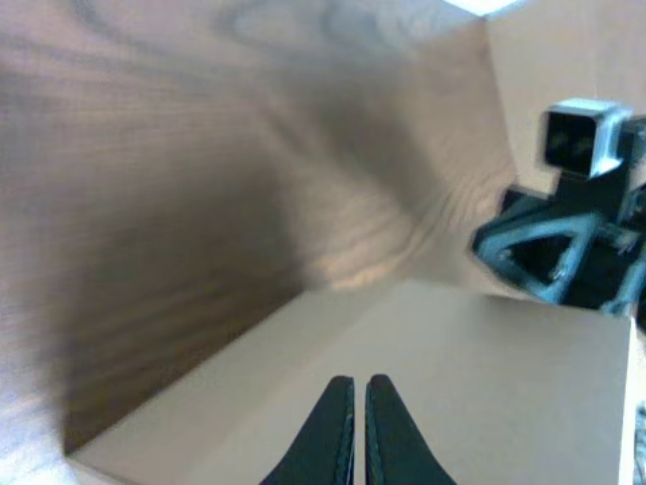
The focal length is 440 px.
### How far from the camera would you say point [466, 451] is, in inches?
Approximately 6.1 in.

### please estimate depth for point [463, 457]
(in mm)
152 mm or so.

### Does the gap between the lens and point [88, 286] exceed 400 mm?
no

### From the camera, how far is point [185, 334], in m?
Estimated at 0.282 m.

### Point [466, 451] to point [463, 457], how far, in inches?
The distance is about 0.1 in.

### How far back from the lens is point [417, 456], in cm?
Point [417, 456] sits about 6.1 cm away.

